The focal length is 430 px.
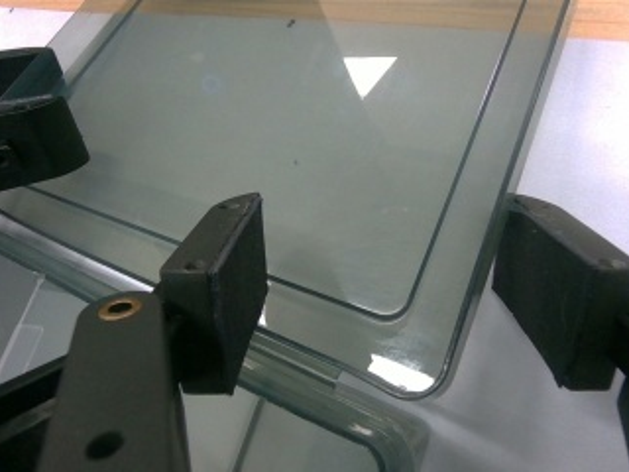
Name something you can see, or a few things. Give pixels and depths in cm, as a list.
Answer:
- lid (311, 138): 13.8 cm

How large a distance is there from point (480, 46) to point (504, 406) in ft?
0.323

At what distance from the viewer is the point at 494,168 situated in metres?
0.108

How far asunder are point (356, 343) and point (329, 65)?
9.1cm

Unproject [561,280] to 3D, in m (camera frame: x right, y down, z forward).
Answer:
(0.043, 0.008, 0.071)

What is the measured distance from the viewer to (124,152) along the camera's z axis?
0.580 feet

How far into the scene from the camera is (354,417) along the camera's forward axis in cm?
6.5

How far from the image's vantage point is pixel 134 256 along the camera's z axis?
14.8 centimetres

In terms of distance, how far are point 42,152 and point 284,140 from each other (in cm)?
7.6

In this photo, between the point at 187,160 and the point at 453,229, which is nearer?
the point at 453,229

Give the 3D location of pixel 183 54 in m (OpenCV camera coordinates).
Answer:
(-0.053, -0.074, 0.179)

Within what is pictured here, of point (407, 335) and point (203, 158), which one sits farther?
point (203, 158)

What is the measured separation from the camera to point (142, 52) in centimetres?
19.2

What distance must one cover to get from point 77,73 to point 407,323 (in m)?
0.196

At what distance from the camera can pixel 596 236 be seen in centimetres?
7.1

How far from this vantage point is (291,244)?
12.9 centimetres

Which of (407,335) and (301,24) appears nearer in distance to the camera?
(407,335)

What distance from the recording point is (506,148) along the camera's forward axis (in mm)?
108
